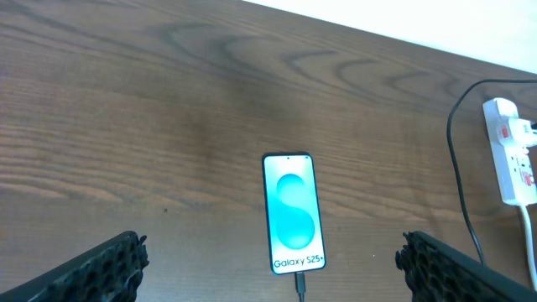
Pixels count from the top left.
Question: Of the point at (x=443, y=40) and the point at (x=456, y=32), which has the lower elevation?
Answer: The point at (x=443, y=40) is lower.

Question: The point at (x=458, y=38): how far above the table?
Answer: It's 3.2 centimetres up.

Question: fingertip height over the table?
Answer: The drop is 26.8 centimetres.

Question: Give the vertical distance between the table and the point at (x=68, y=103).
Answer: It's 0.0 centimetres up.

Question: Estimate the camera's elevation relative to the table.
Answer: The camera is at 36.5 centimetres.

